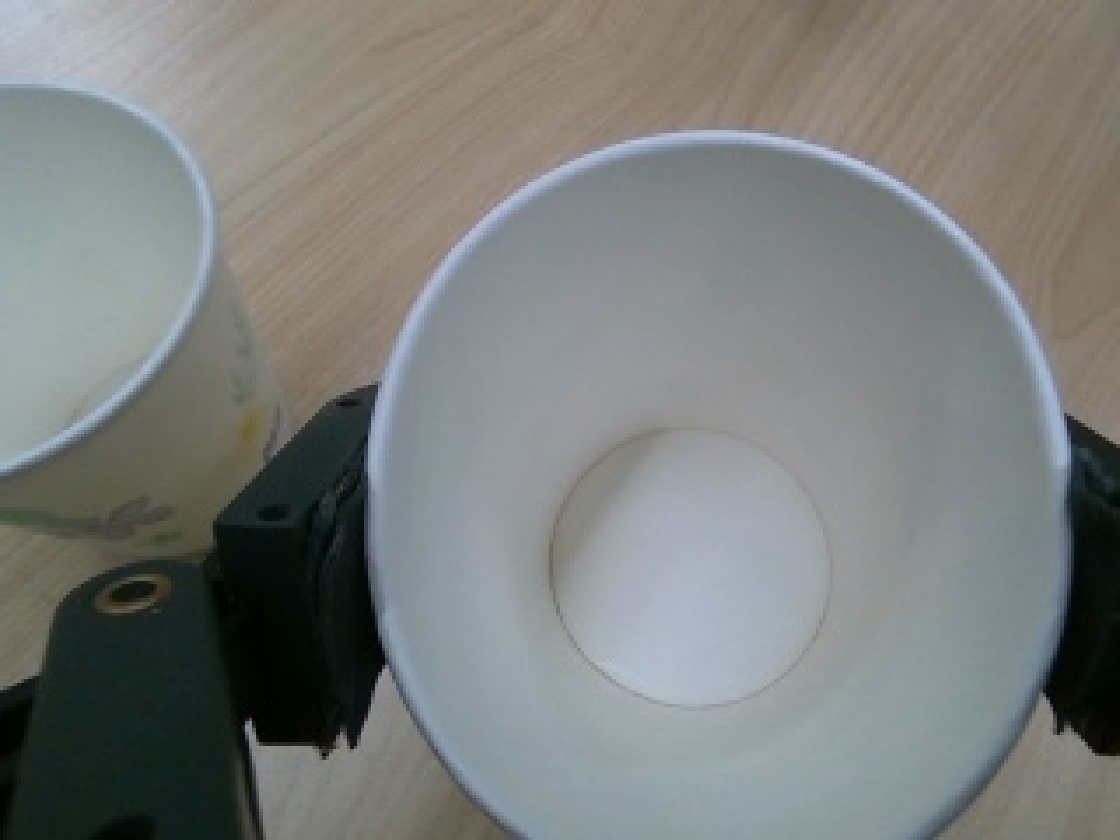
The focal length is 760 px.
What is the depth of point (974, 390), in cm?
8.5
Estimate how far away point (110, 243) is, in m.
0.150
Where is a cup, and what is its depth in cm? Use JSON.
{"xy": [719, 435], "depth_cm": 13.5}
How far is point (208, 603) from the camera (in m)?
0.065
